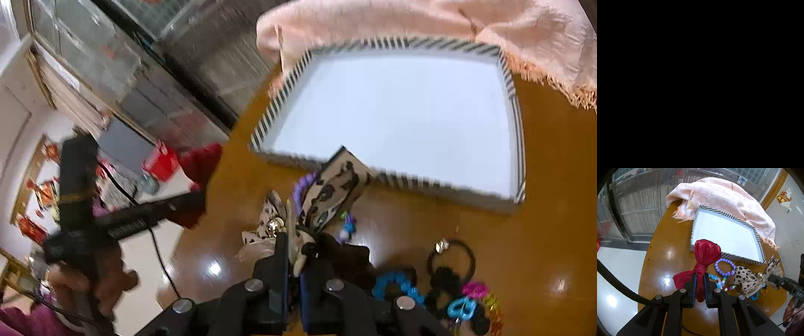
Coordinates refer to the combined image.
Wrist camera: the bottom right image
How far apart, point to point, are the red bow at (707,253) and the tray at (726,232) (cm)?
23.3 centimeters or so.

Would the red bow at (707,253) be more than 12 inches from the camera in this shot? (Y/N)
N

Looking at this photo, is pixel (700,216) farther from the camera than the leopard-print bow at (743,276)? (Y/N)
Y

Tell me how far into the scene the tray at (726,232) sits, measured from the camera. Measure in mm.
About 316 millimeters.

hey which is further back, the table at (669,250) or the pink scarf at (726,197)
The pink scarf is the more distant one.

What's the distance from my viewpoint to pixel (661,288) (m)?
0.172 meters from the camera.

